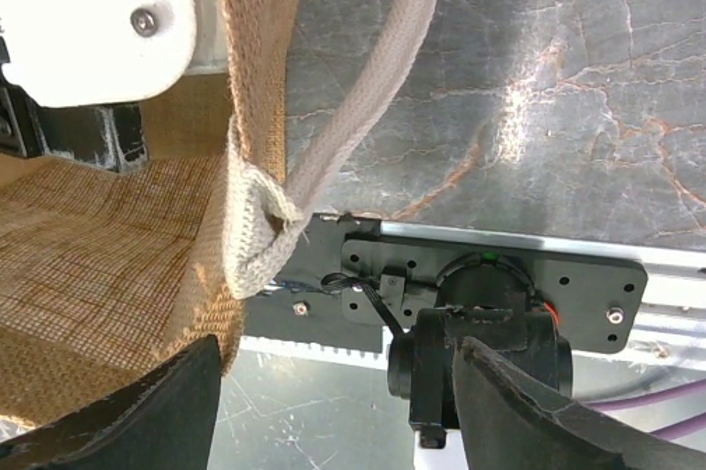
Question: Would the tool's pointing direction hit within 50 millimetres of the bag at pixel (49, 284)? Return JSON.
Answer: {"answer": false}

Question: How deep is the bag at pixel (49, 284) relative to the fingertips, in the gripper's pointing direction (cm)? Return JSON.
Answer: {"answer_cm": 5}

